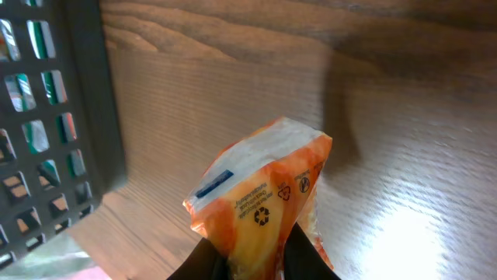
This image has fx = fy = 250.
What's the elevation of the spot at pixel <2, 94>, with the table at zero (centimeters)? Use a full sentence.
The spot at pixel <2, 94> is 8.6 cm above the table.
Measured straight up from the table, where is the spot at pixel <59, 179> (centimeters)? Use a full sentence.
Relative to the table, the height of the spot at pixel <59, 179> is 6.9 cm.
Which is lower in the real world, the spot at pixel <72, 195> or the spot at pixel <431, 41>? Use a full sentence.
The one that's lower is the spot at pixel <431, 41>.
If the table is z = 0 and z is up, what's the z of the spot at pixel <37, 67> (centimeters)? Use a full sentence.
The spot at pixel <37, 67> is 6.1 cm above the table.
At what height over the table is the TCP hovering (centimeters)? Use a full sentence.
The tool tip's height over the table is 6.7 cm.
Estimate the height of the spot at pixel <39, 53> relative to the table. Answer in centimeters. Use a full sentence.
The spot at pixel <39, 53> is 5.7 cm above the table.
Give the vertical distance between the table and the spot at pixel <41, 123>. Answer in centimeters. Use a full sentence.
The spot at pixel <41, 123> is 7.0 cm above the table.
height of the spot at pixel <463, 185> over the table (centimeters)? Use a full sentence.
Measured up from the table, the spot at pixel <463, 185> is at 0.0 cm.
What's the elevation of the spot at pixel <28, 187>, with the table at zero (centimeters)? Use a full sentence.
Measured up from the table, the spot at pixel <28, 187> is at 9.1 cm.
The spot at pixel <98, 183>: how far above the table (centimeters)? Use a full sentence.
Relative to the table, the height of the spot at pixel <98, 183> is 3.8 cm.
